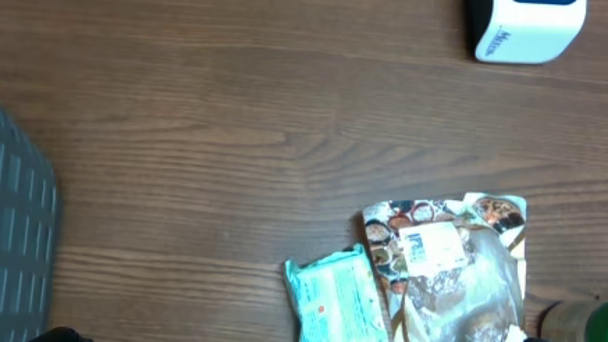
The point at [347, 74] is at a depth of 45.2 cm.
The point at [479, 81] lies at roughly 46.2 cm from the camera.
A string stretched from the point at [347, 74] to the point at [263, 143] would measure 11.0 cm.
